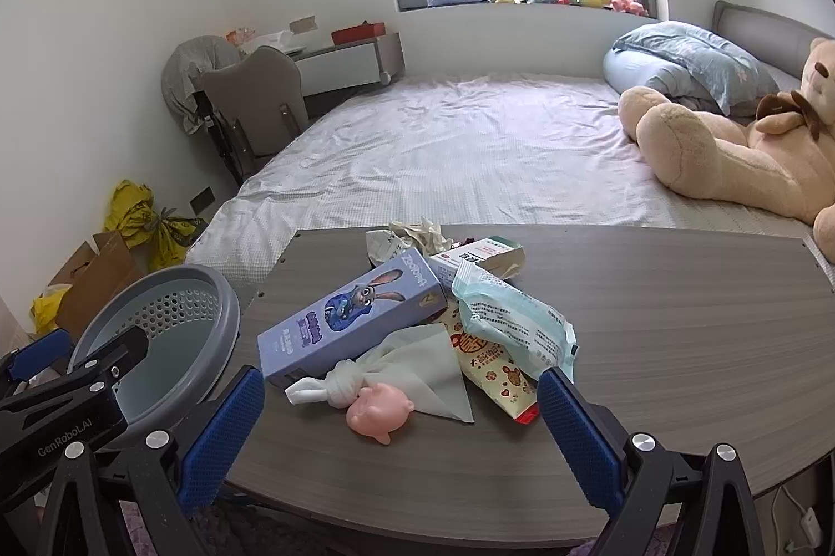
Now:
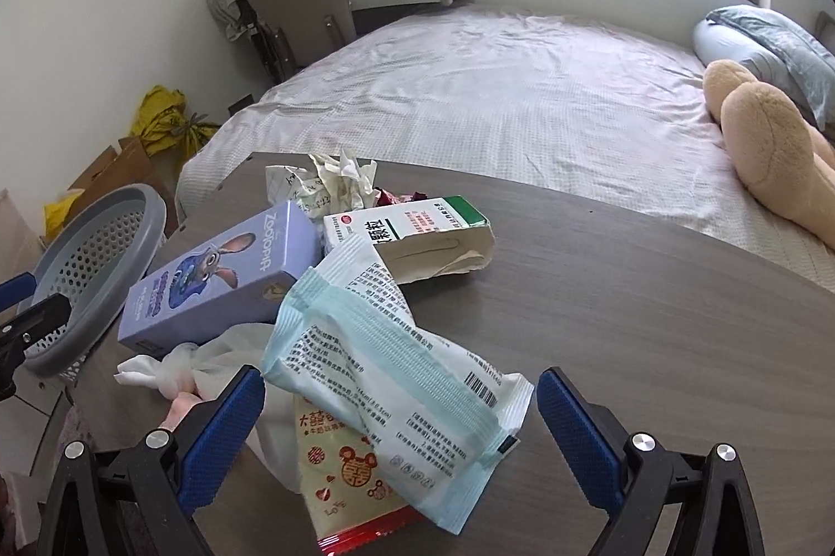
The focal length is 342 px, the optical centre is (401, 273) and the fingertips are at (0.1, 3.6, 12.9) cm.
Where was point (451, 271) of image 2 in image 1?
[506, 277]
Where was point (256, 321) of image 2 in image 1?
[407, 326]
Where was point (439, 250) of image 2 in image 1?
[499, 266]
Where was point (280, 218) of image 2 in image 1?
[415, 257]
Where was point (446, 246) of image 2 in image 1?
[502, 263]
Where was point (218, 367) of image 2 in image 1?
[385, 364]
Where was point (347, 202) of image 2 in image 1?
[433, 249]
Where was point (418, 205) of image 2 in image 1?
[478, 243]
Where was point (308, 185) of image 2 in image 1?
[404, 241]
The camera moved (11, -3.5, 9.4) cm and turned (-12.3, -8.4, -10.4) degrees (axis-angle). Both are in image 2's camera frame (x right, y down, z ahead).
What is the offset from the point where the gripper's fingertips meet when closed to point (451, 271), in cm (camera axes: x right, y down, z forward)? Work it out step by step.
Match in image 1: (506, 277)
Lens distortion: small
Without the rotation = (506, 277) rotated by (12.3, 8.4, 10.4) degrees = (570, 226)
Disparity in x = 570 - 451 = 119 px
Pixels from centre = 570 - 401 = 169 px
Depth = (focal length × move right - pixels from centre × move ahead) / disparity = (342 × 11 - 169 × 9.4) / 119 = (3762 - 1588.6) / 119 = 2173.4 / 119 = 18.3 cm
Right of the camera = (x - centre x) × depth / focal length = (451 - 401) × 18.3 / 342 = 2.7 cm
Down from the camera = (y - centre y) × depth / focal length = (271 - 273) × 18.3 / 342 = -0.1 cm
From the fingertips = (right, down, depth) - fingertips = (2.7, -0.1, 18.3) - (0.1, 3.6, 12.9) = (2.6, -3.7, 5.4) cm
If I closed now, would that point be between the fingertips? no
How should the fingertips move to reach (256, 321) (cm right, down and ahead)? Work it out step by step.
Match in image 1: (407, 326)
Lens distortion: small
Without the rotation = (407, 326) rotated by (12.3, 8.4, 10.4) degrees = (454, 257)
Disparity in x = 454 - 256 = 198 px
Pixels from centre = 454 - 401 = 53 px
Depth = (focal length × move right - pixels from centre × move ahead) / disparity = (342 × 11 - 53 × 9.4) / 198 = (3762 - 498.2) / 198 = 3263.8 / 198 = 16.5 cm
Right of the camera ≈ -7.6 cm
Down from the camera ≈ 2.5 cm
From the fingertips = (right, down, depth) - fingertips = (-7.6, 2.5, 16.5) - (0.1, 3.6, 12.9) = (-7.7, -1.1, 3.6) cm
If I closed now, would that point be between the fingertips? no
